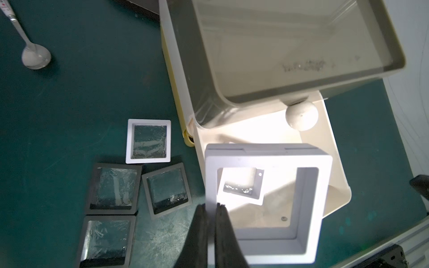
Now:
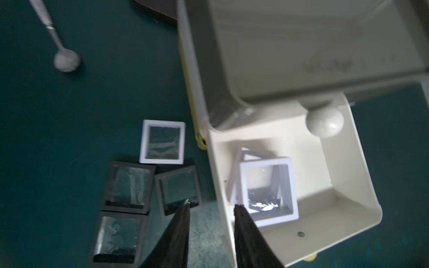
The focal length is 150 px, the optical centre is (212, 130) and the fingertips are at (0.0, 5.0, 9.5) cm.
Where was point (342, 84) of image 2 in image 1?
[316, 82]
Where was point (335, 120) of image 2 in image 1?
[312, 114]
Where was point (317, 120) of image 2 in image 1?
[295, 115]
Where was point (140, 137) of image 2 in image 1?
[125, 137]
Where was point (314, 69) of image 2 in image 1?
[291, 68]
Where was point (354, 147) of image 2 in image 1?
[328, 137]
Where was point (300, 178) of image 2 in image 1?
[280, 169]
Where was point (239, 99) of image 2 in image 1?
[224, 98]
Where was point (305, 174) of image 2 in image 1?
[285, 165]
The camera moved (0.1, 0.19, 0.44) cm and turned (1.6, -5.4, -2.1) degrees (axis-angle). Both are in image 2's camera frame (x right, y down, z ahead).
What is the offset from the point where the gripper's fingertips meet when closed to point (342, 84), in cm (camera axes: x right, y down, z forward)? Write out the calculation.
Match in image 1: (316, 82)
Lens distortion: small
Corrected for the turn = (316, 82) rotated by (-1.6, 5.4, 2.1) degrees = (339, 88)
Parallax in y = 88 - 84 = 4 px, too small to triangulate
Depth by eye ≈ 9.7 cm
Right of the camera ≈ 8.4 cm
Down from the camera ≈ -2.8 cm
Offset = (right, down, depth) - fingertips = (8.4, -2.8, 9.7) - (0.0, 5.0, 9.5) = (8.4, -7.8, 0.2) cm
Between the fingers? no
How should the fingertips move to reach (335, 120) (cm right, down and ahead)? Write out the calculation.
Match in image 1: (312, 114)
Lens distortion: small
Corrected for the turn = (312, 114) rotated by (-1.6, 5.4, 2.1) degrees = (334, 121)
Parallax in x = 334 - 335 = -1 px, too small to triangulate
Depth by eye ≈ 12.0 cm
Right of the camera = (x - centre x) · depth / focal length = (335 - 212) · 12.0 / 150 = 9.8 cm
Down from the camera = (y - centre y) · depth / focal length = (120 - 130) · 12.0 / 150 = -0.8 cm
Offset = (right, down, depth) - fingertips = (9.8, -0.8, 12.0) - (0.0, 5.0, 9.5) = (9.8, -5.8, 2.5) cm
Between the fingers? no
